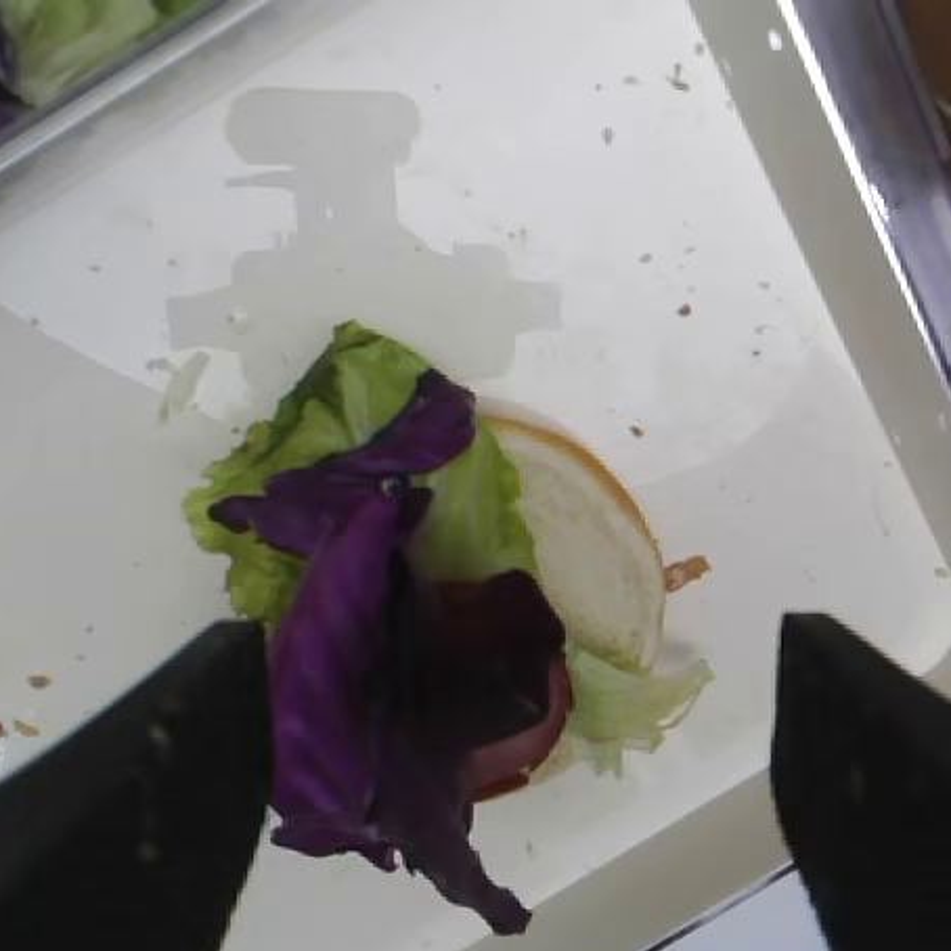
Input: Looking at the image, does the purple cabbage at (405, 679) sit to the right of the end effector?
Options: Yes | No
Output: No
Input: How much does the wrist need to advance for the fingertips to be even with the purple cabbage at (405, 679)?
Options: 3.4 centimetres | 9.4 centimetres | 2.0 centimetres | 5.6 centimetres
Output: 5.6 centimetres
